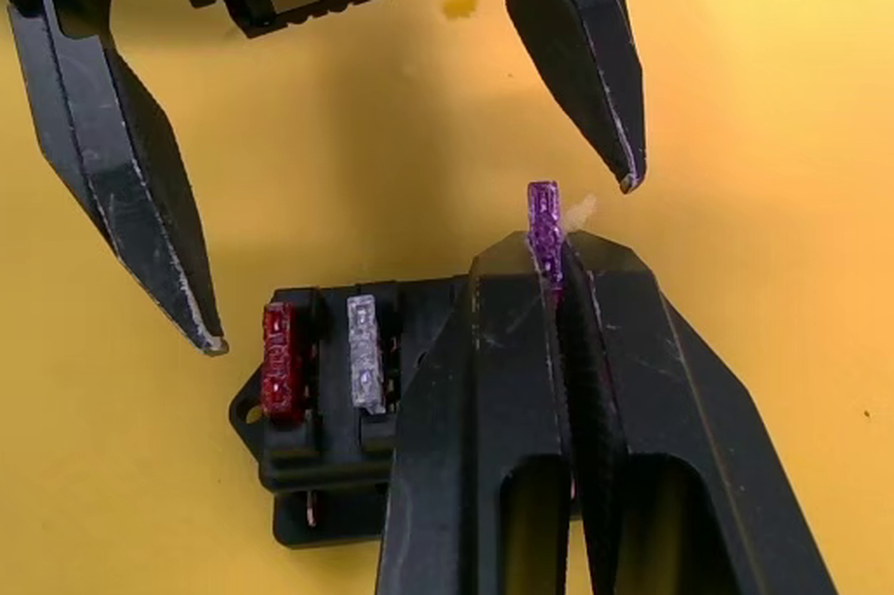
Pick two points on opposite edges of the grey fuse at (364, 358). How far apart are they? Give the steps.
Physical span ≈ 2.2 cm
Edge pixels: (361, 295), (368, 409)
Apparent span = sqrt((368 - 361)^2 + (409 - 295)^2) = 114 px
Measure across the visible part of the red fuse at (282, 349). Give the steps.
Physical span ≈ 2.2 cm
Edge pixels: (282, 302), (282, 420)
Apparent span = 420 - 302 = 118 px
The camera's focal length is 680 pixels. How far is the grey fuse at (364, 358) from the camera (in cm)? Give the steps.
Depth = focal length * physical span / apparent span = 680 * 2.2 / 114 = 13.1 cm
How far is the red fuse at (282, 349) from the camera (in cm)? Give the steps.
Depth = focal length * physical span / apparent span = 680 * 2.2 / 118 = 12.7 cm
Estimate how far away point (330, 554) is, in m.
0.132
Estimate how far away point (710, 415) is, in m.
0.065
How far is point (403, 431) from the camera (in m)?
0.065
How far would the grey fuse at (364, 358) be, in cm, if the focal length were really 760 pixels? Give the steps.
Depth = focal length * physical span / apparent span = 760 * 2.2 / 114 = 14.7 cm
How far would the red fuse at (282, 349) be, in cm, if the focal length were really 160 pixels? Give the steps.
Depth = focal length * physical span / apparent span = 160 * 2.2 / 118 = 3.0 cm
